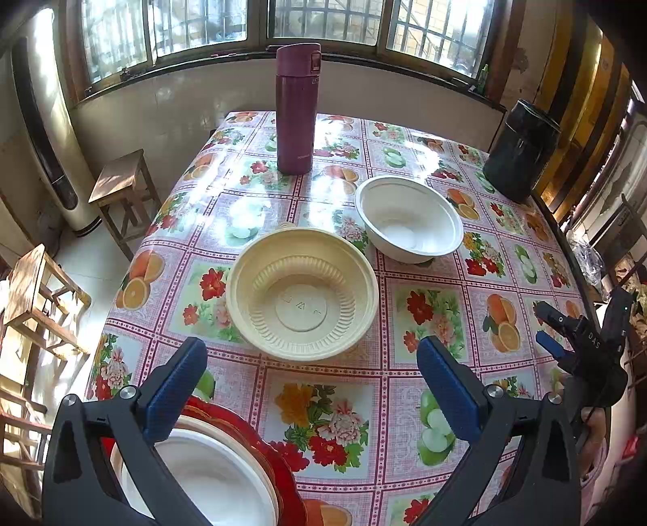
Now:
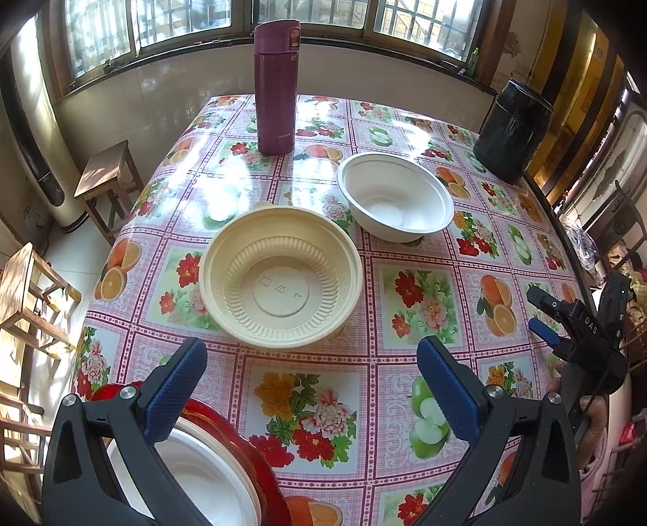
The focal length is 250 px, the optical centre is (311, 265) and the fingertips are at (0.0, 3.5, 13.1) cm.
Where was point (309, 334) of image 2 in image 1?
[328, 349]
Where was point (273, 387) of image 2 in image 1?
[292, 397]
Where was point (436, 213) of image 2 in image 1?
[447, 236]
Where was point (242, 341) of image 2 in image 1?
[263, 353]
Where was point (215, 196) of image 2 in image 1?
[237, 213]
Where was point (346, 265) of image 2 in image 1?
[362, 284]
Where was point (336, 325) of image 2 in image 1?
[353, 341]
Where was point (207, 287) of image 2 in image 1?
[234, 302]
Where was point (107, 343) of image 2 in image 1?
[129, 350]
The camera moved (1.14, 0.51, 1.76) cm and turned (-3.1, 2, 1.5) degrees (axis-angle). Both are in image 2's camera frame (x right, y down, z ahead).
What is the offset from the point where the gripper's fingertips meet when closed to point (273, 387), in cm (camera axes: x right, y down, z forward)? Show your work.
Match in image 1: (292, 397)
Lens distortion: too large to triangulate
Depth by eye ~ 20.3 cm
Right of the camera ~ -3.4 cm
Down from the camera ~ 10.9 cm
Offset = (right, down, depth) - fingertips = (-3.4, 10.9, 20.3) - (0.0, 3.5, 13.1) = (-3.4, 7.4, 7.2) cm
Is that point where the fingertips would close? no
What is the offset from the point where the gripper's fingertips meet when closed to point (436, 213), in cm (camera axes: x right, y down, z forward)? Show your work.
Match in image 1: (447, 236)
Lens distortion: too large to triangulate
Depth by eye ~ 28.7 cm
Right of the camera ~ 16.1 cm
Down from the camera ~ -6.6 cm
Offset = (right, down, depth) - fingertips = (16.1, -6.6, 28.7) - (0.0, 3.5, 13.1) = (16.1, -10.1, 15.6) cm
Is that point where the fingertips would close? no
